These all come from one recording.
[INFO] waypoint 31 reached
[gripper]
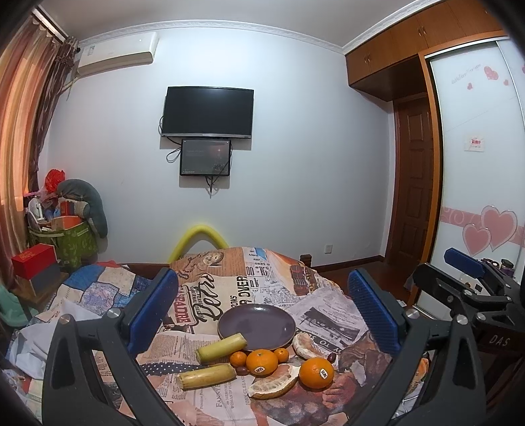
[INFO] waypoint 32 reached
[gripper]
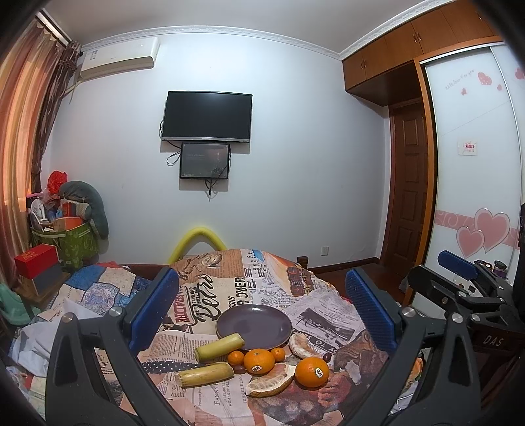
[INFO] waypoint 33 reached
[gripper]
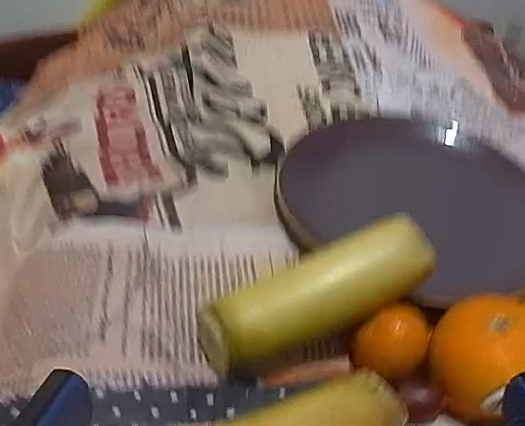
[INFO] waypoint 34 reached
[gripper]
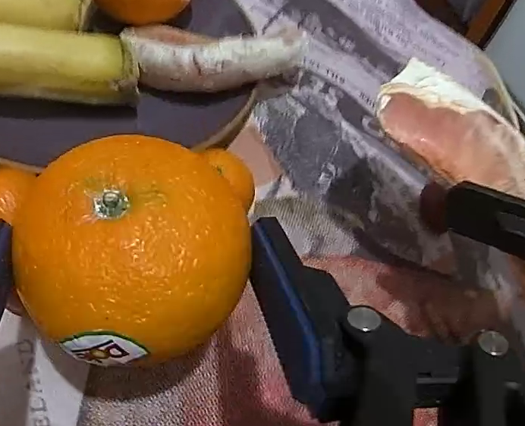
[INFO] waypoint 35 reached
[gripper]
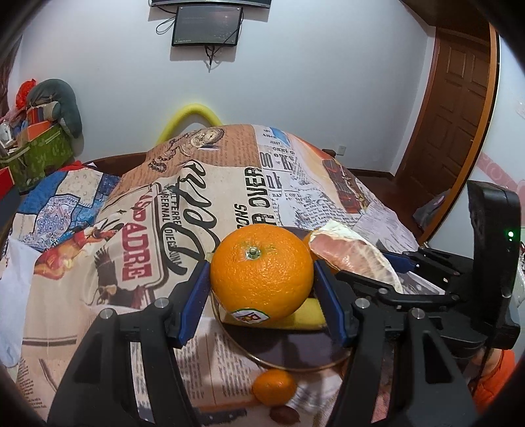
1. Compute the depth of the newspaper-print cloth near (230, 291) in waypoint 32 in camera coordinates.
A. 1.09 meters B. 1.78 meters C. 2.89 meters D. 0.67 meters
D
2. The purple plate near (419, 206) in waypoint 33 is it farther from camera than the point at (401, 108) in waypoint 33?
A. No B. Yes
A
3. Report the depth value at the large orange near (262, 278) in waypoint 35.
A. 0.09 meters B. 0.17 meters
A
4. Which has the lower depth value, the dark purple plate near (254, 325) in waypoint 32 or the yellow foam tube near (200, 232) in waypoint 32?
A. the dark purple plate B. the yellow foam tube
A
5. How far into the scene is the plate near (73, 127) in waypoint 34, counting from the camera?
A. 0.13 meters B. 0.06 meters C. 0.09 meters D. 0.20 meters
D
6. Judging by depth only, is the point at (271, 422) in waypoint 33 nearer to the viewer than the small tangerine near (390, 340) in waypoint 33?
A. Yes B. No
A
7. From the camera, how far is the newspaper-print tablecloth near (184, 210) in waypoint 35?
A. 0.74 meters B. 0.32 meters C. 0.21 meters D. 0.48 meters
B
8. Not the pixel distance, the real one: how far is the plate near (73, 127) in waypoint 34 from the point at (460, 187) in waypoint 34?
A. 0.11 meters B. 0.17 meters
B
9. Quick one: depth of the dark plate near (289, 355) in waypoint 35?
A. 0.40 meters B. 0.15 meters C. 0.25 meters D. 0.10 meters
B
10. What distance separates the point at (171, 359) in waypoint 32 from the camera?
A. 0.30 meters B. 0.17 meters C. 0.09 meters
A
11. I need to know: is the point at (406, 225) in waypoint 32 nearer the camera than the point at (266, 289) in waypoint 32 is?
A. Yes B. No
B
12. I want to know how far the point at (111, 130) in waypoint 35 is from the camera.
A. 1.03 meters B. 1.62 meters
A
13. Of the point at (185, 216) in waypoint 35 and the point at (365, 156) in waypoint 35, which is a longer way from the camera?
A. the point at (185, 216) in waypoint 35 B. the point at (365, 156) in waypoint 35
B
